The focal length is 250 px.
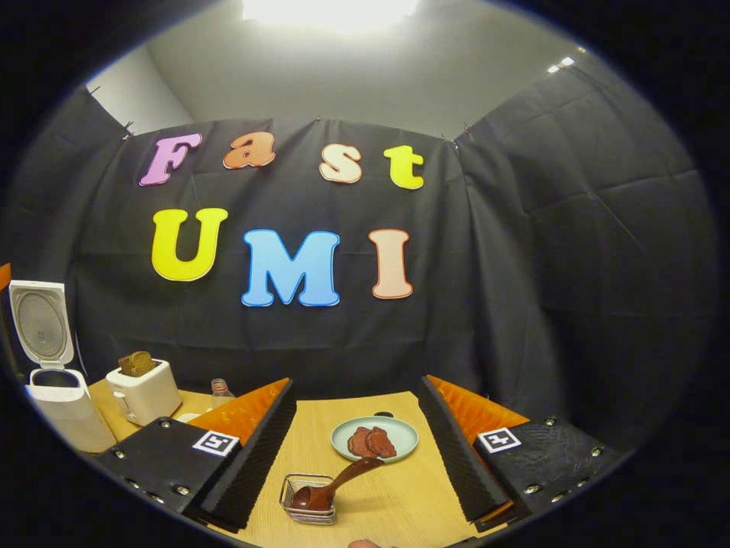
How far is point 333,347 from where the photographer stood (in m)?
0.882

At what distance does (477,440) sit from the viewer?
0.065 m

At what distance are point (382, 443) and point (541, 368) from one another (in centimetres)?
68.5

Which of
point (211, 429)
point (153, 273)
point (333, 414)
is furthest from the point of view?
point (153, 273)

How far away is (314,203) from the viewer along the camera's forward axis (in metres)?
0.958

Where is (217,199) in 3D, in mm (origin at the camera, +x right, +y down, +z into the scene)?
(-620, -361, 860)

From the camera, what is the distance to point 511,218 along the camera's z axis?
94.0cm

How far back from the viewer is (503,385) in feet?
2.431

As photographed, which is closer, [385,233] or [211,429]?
[211,429]

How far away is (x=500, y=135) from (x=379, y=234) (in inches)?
38.72

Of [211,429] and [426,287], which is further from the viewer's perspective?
[426,287]

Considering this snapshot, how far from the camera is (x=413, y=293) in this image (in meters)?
0.982

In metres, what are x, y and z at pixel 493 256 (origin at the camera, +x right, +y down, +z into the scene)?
(0.567, -0.086, 0.970)

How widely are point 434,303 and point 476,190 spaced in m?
0.727

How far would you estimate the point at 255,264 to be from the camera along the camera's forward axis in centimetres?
86.3

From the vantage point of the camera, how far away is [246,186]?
2.949ft

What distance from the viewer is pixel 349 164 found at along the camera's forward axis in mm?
1020

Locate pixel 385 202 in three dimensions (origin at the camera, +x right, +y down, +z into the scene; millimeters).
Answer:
(90, -359, 1038)

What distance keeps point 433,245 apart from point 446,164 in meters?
0.586

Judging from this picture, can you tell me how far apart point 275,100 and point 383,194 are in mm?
2000

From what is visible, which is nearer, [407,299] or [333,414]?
[333,414]

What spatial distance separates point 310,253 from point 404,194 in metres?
0.532

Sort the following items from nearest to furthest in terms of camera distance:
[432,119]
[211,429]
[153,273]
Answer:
1. [211,429]
2. [153,273]
3. [432,119]
